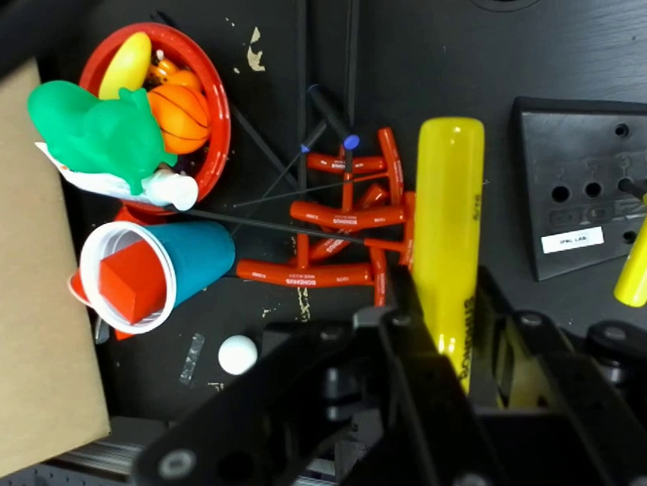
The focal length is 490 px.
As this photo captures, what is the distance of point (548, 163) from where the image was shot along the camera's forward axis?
352 mm

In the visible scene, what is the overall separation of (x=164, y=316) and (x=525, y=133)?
12.58 inches

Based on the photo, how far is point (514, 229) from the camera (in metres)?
0.41

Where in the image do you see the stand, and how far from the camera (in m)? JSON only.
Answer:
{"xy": [544, 215], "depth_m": 0.356}

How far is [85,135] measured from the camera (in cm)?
38.1

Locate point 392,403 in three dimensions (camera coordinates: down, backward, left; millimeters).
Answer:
(35, -106, -15)

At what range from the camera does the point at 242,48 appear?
1.566 ft

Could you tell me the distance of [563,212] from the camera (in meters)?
0.35

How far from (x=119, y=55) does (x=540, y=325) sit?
436 mm

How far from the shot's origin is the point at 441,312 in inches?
5.80

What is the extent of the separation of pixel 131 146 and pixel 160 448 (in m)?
0.35

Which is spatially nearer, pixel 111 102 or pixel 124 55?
pixel 111 102

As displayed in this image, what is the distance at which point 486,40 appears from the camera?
39.2 cm

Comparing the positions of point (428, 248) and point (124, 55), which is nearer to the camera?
point (428, 248)

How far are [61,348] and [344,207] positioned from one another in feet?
1.21

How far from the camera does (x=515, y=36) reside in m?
0.38

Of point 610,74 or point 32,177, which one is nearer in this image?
point 610,74

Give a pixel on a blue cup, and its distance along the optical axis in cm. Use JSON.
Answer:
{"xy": [198, 256], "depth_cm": 46.1}

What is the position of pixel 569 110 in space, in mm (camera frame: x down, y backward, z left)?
(-95, -348, -177)

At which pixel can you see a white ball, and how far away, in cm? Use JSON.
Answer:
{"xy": [238, 356], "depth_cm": 51.3}
